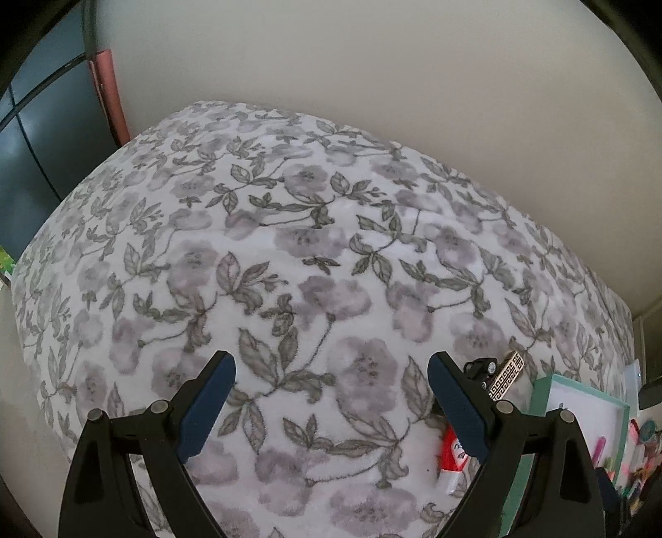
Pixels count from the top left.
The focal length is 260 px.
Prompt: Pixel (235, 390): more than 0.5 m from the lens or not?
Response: no

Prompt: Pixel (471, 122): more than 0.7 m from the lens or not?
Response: no

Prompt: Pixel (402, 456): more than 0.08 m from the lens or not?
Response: yes

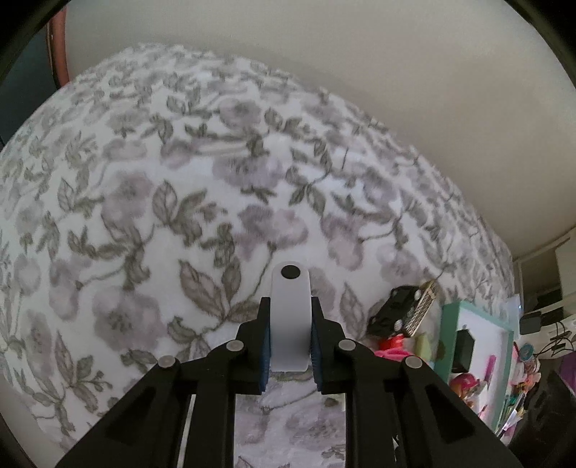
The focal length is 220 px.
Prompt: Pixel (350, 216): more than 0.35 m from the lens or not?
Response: no

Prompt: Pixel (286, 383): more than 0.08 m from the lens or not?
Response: yes

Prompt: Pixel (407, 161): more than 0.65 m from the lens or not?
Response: no

